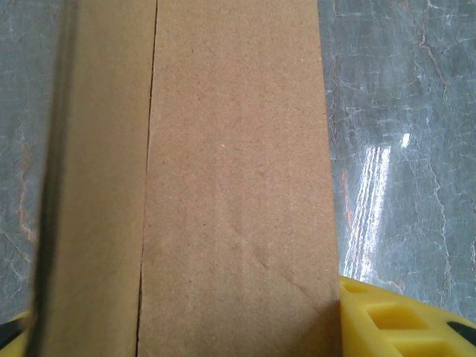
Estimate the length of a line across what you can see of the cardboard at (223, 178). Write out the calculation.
Physical size ~ 5.0 cm
Opposite edges: (146, 178), (330, 178)
Apparent size = 330 - 146 = 184 px
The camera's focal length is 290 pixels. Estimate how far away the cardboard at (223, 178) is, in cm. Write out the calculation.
Distance from the camera = focal length * physical size / apparent size = 290 * 5.0 / 184 = 7.9 cm
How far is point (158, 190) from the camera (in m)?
0.08
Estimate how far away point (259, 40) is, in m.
0.09
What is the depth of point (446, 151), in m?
0.26
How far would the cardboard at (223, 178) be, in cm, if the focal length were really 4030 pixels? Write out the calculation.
Distance from the camera = focal length * physical size / apparent size = 4030 * 5.0 / 184 = 109.5 cm
